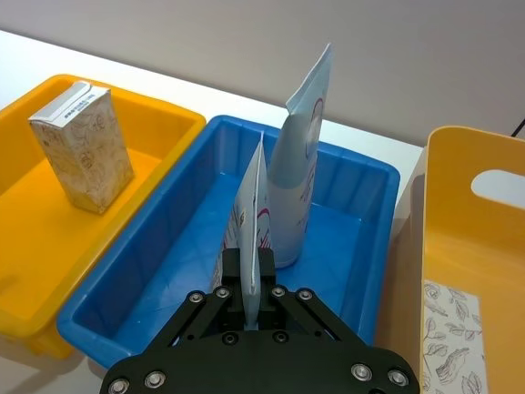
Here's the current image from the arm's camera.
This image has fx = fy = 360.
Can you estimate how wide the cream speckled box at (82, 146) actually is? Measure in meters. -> about 0.065 meters
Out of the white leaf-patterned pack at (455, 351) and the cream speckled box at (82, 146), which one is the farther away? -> the cream speckled box
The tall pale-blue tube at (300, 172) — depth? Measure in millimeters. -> about 217 millimeters
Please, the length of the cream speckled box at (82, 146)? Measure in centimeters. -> about 10.6 centimeters
